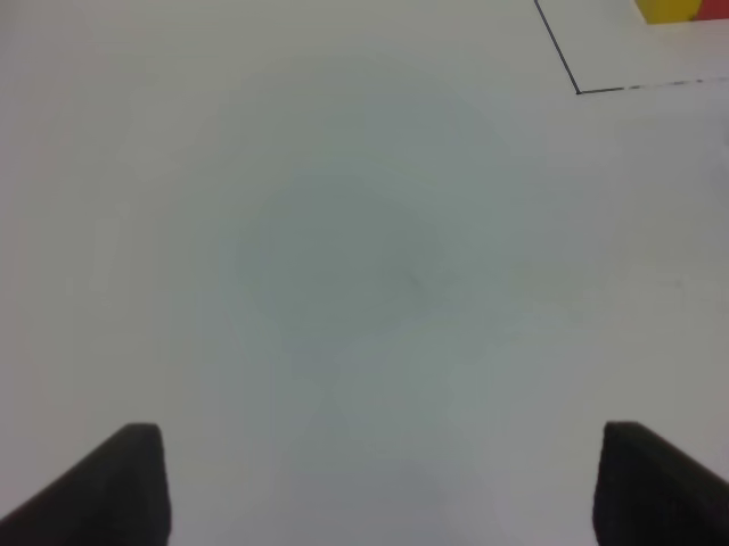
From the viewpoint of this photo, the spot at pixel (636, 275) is 420 millimeters away.
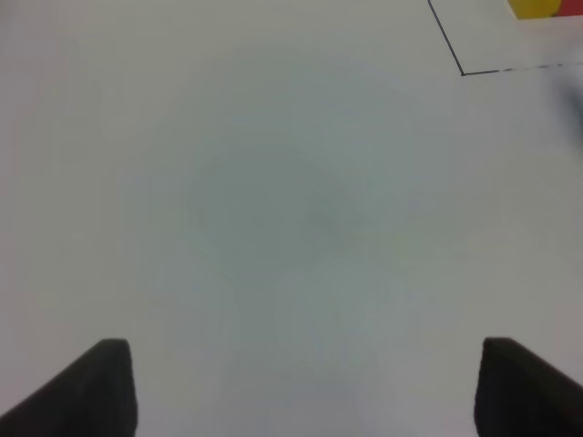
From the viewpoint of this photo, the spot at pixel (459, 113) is 492 millimeters away.
